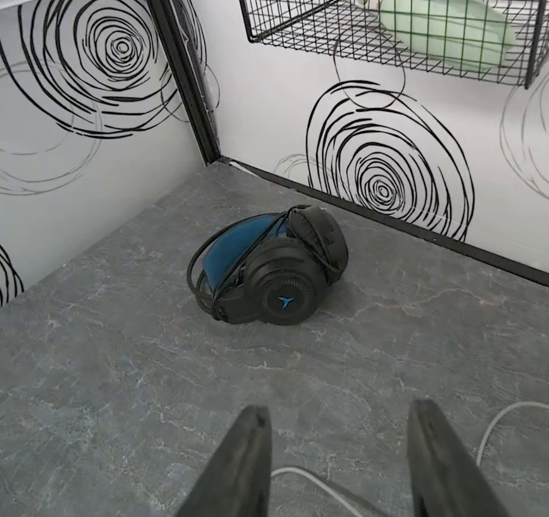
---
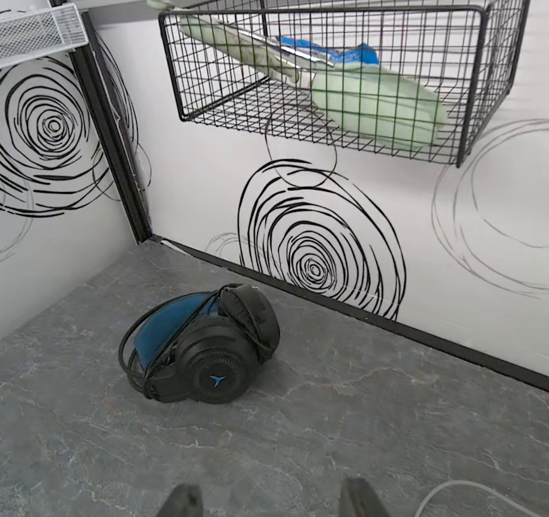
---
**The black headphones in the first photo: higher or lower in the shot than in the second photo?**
Higher

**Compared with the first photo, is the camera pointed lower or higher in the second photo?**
Higher

